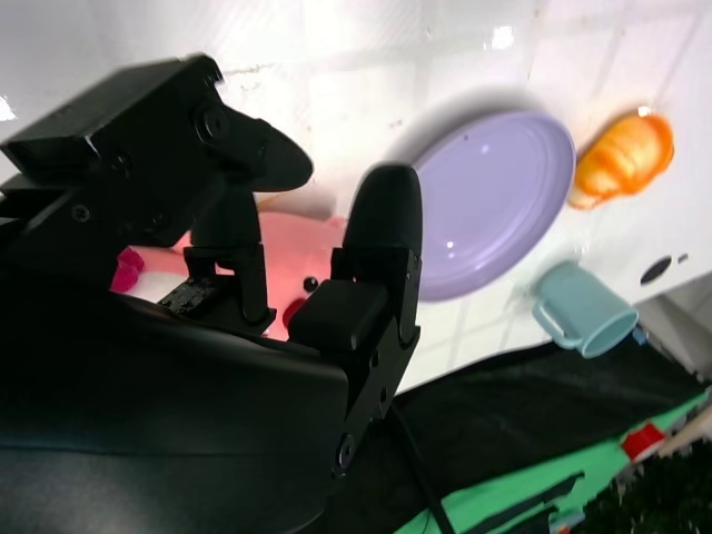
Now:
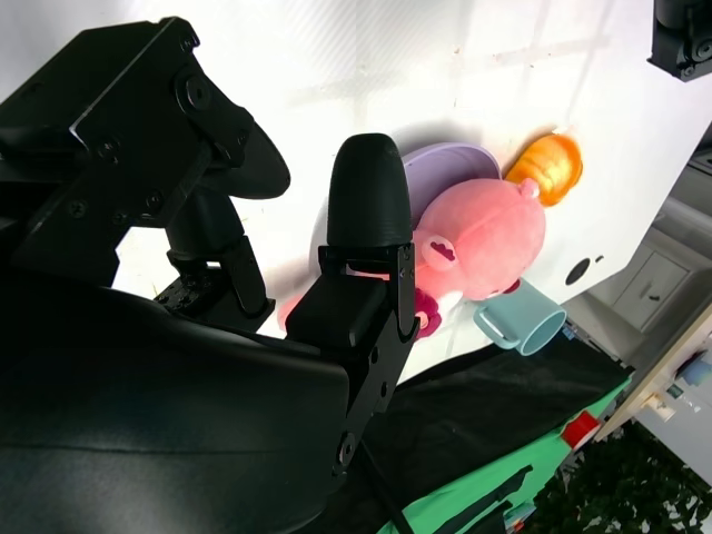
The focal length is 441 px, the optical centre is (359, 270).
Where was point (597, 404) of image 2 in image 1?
[665, 416]
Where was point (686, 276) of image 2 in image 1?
out of view
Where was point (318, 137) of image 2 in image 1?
[376, 105]
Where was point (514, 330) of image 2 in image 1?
[576, 328]
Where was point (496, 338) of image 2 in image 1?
[556, 335]
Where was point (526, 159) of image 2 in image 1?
[608, 140]
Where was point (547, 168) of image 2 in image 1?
[631, 151]
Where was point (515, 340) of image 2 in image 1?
[577, 339]
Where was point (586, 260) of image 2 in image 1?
[667, 258]
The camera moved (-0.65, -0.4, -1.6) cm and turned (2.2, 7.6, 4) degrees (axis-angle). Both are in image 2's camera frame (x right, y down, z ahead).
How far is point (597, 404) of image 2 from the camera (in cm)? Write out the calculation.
In image 1: (665, 416)
Lens distortion: small
Without the rotation = (665, 416) rotated by (-2.2, -7.6, -4) degrees = (597, 404)
Shift in x = 597 − 597 = 0 px, too small to triangulate
Depth ≈ 106.1 cm
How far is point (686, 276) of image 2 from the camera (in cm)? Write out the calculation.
In image 1: out of view, so can't triangulate
Depth ≈ 196.8 cm
